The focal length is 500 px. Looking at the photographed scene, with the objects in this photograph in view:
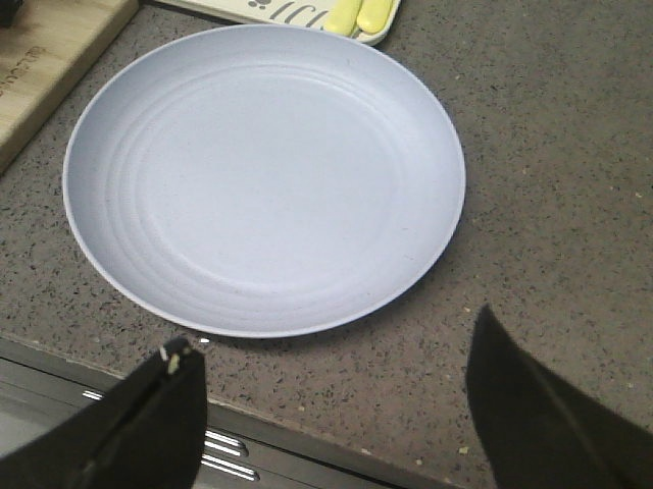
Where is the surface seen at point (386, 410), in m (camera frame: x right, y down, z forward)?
(0.031, 0.087, 0.248)

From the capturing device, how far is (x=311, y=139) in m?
0.336

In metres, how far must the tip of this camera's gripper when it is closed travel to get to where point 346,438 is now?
0.141

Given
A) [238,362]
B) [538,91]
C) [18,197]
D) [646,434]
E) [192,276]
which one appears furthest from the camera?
[538,91]

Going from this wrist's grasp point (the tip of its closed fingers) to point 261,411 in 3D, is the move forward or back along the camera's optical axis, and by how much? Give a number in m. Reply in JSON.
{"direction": "forward", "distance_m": 0.129}

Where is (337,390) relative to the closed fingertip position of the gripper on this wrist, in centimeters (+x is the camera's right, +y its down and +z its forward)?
(0.4, 4.7, 13.6)

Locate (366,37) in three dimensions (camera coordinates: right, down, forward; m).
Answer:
(0.033, -0.151, 0.388)

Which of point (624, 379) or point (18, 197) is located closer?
point (624, 379)

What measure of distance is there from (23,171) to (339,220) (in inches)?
7.84

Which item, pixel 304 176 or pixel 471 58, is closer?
pixel 304 176

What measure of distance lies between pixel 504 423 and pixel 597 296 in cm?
22.8

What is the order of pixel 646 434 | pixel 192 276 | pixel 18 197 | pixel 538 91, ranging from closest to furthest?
1. pixel 646 434
2. pixel 192 276
3. pixel 18 197
4. pixel 538 91

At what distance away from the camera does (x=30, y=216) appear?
301 millimetres

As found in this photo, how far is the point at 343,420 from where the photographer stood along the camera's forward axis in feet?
0.803

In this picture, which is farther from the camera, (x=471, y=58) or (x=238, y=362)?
(x=471, y=58)

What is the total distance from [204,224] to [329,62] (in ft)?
0.485

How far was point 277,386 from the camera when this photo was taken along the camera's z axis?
253mm

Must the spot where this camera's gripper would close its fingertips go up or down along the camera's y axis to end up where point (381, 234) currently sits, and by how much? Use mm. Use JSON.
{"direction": "up", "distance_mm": 31}

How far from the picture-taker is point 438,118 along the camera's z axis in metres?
0.316

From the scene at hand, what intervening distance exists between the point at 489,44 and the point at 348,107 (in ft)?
0.461

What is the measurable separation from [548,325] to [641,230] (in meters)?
0.097

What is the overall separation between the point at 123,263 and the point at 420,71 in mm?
253

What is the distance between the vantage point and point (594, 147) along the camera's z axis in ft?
1.142

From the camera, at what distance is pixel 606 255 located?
302 millimetres

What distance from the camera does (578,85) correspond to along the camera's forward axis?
1.249ft

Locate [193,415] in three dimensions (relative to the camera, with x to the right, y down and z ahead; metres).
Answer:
(-0.027, 0.039, 0.107)

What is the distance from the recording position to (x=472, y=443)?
0.242 metres
